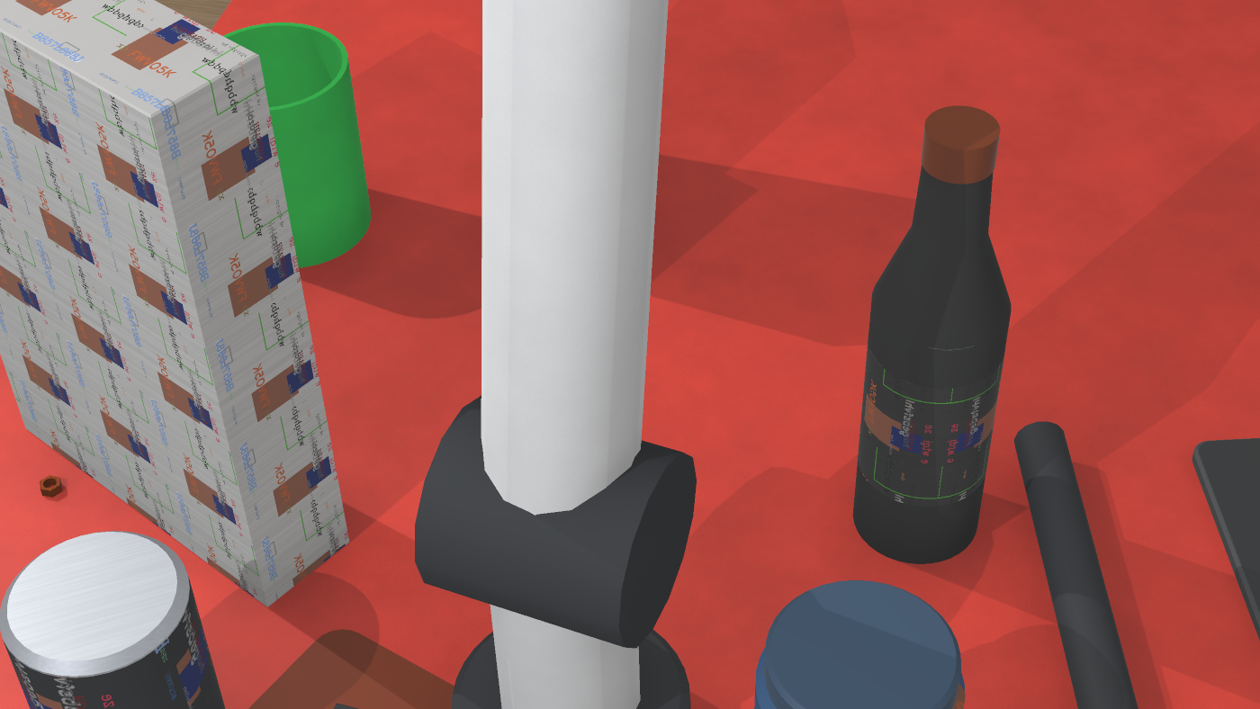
camera distance: the bottle near (935, 354) less than the nut near (50, 482)? Reply YES or NO.
YES
camera distance: point (374, 309) less than the box near (161, 283)? Reply YES or NO.
NO
camera distance: point (472, 274) less than point (763, 659)? Reply YES or NO.
NO
camera distance: point (1103, 342) less than point (490, 573)? Reply YES or NO.
NO
camera distance: point (845, 396) less than point (110, 167)? Reply YES or NO.
NO
what's the real distance the bottle near (935, 354) to the nut near (50, 482)
44.5 centimetres
